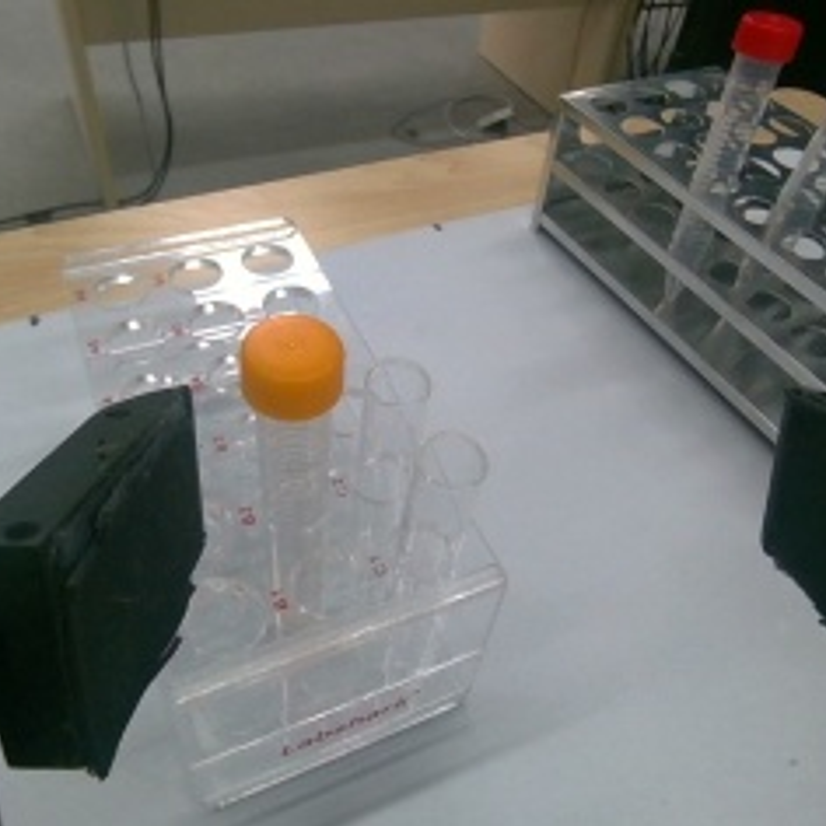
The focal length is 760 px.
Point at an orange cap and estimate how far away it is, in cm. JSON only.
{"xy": [288, 344], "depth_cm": 15.1}
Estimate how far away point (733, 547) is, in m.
0.28
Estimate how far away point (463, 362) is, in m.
0.33
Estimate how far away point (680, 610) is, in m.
0.26
